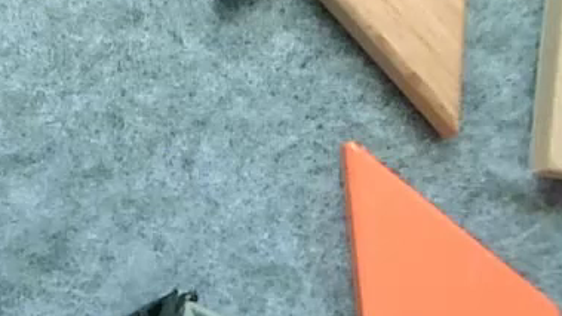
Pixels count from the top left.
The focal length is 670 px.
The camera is 5.2 in above the table.
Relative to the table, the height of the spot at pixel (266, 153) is 0.0 in.
